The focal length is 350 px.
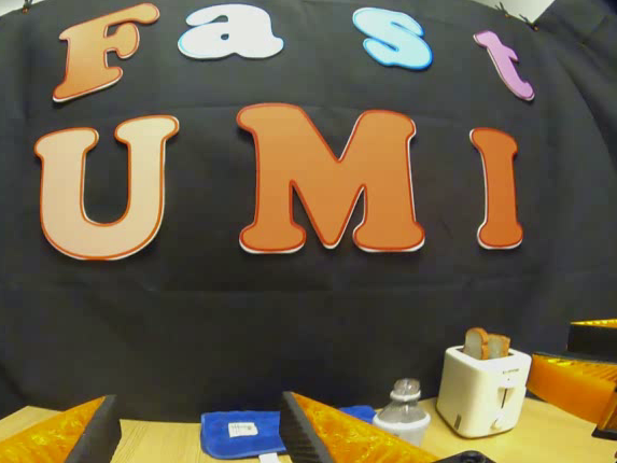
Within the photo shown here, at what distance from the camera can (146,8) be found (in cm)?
63.7

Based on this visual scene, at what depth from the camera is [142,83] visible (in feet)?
2.01

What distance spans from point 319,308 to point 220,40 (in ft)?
2.26

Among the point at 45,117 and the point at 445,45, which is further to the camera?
the point at 445,45

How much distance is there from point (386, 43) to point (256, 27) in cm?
32.9

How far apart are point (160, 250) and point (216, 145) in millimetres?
252

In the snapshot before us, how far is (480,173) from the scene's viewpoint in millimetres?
686

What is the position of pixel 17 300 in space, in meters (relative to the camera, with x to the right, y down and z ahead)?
(-0.563, 0.154, 0.487)

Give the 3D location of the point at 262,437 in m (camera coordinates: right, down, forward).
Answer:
(-0.051, 0.403, 0.499)

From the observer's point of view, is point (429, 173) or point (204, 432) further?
point (429, 173)

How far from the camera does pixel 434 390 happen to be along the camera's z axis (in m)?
0.65

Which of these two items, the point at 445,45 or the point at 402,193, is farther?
the point at 445,45

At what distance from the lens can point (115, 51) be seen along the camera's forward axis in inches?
24.02

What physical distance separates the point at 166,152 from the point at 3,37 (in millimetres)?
686

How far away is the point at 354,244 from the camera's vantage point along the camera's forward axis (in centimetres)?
64.9

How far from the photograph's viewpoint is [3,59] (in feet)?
1.70

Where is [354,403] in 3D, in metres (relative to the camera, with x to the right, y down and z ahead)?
(0.121, 0.388, 0.630)

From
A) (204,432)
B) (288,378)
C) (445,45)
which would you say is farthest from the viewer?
(445,45)

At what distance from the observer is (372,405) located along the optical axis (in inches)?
24.98

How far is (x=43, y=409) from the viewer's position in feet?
1.58

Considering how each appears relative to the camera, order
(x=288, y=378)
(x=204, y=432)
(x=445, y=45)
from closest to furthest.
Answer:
1. (x=204, y=432)
2. (x=288, y=378)
3. (x=445, y=45)

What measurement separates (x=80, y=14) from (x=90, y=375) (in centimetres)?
103.3

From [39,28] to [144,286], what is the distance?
855 millimetres
